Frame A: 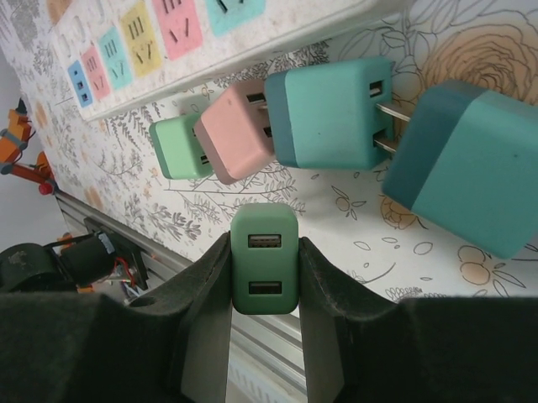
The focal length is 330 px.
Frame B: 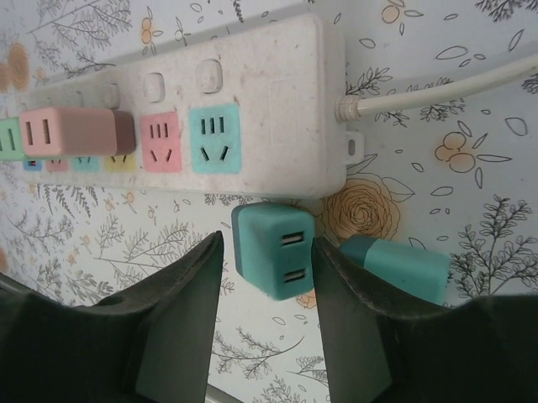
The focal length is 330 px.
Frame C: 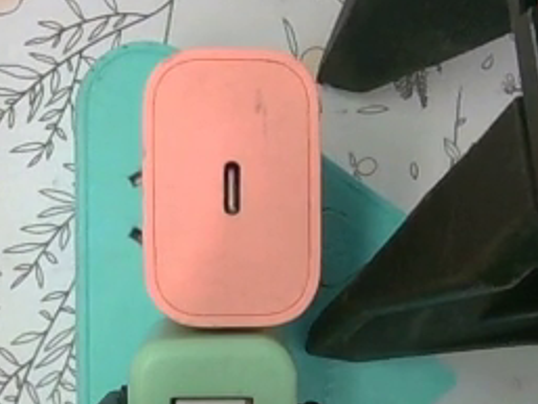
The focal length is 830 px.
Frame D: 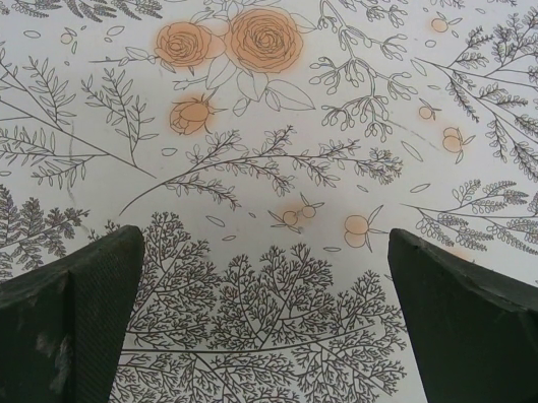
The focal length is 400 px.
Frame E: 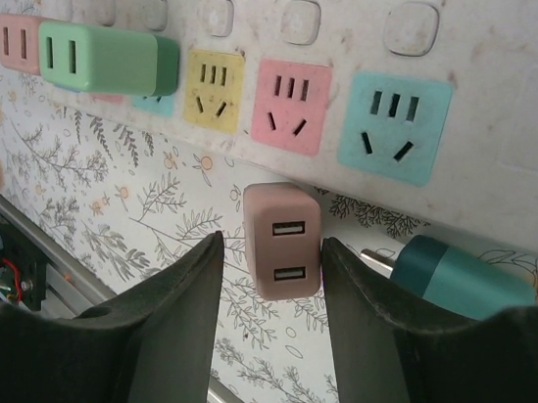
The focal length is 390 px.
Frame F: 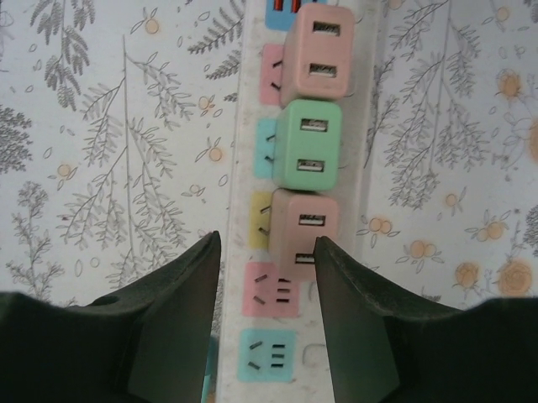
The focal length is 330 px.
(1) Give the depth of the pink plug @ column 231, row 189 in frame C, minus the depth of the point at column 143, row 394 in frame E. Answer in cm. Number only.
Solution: 6.2
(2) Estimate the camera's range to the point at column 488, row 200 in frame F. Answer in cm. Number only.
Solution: 23.9
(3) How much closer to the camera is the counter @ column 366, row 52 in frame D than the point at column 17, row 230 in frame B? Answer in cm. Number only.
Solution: 19.3
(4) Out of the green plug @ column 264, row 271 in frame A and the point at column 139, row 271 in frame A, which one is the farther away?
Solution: point at column 139, row 271 in frame A
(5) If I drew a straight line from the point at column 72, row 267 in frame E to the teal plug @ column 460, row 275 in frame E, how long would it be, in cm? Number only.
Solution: 33.3
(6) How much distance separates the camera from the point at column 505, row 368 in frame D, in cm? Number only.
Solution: 7.8
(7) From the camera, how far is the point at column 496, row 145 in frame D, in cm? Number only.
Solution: 20.1
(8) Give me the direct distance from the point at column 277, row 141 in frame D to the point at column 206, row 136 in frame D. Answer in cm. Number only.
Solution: 3.4
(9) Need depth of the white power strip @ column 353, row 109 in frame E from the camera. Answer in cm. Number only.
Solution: 13.6
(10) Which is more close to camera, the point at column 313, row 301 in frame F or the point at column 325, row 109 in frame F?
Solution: point at column 325, row 109 in frame F
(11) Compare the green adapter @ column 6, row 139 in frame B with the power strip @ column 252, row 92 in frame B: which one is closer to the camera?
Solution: power strip
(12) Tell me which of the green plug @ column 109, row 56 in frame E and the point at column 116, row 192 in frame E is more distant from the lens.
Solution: point at column 116, row 192 in frame E
